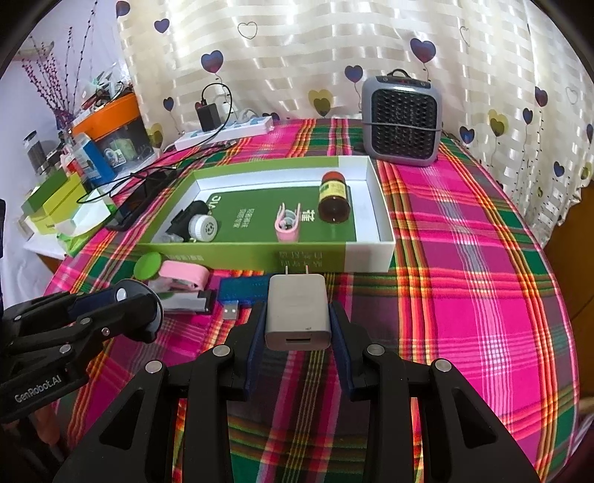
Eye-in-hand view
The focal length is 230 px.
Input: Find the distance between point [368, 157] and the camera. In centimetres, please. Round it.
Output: About 25 centimetres.
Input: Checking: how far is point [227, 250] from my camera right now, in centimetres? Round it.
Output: About 18 centimetres.
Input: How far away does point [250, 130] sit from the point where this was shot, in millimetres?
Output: About 453 millimetres.
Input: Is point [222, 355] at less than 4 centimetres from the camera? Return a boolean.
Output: False
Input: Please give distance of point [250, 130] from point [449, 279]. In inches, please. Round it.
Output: About 19 inches.
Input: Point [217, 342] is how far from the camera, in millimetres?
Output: About 154 millimetres.
